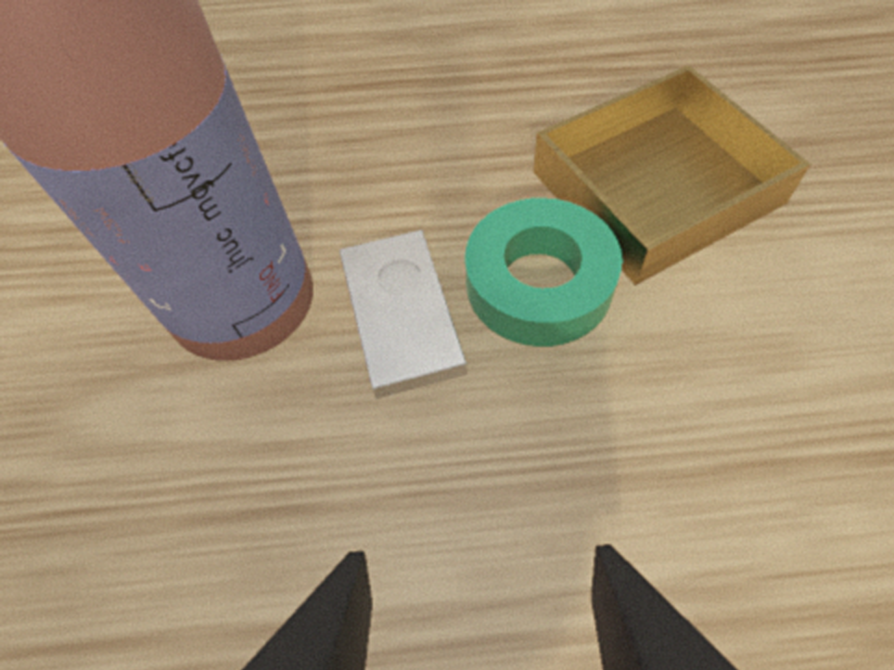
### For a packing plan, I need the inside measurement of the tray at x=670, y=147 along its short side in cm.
7.4 cm.

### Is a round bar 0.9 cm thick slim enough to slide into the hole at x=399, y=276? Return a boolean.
True

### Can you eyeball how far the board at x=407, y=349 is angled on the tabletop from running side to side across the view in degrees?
75 degrees.

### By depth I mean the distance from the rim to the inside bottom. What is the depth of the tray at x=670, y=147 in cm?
2.2 cm.

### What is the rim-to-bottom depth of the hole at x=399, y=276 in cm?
0.3 cm.

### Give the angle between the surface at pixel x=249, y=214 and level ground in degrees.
90 degrees.

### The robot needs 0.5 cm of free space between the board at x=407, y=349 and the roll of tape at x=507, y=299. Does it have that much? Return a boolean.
True

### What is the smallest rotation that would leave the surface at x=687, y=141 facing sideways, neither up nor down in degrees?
90 degrees.

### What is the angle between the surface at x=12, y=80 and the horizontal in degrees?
61 degrees.

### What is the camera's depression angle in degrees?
59 degrees.

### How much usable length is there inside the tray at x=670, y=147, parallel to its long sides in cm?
8.4 cm.

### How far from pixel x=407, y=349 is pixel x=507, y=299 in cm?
4.4 cm.

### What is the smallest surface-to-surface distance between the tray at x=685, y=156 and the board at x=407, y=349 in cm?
6.7 cm.

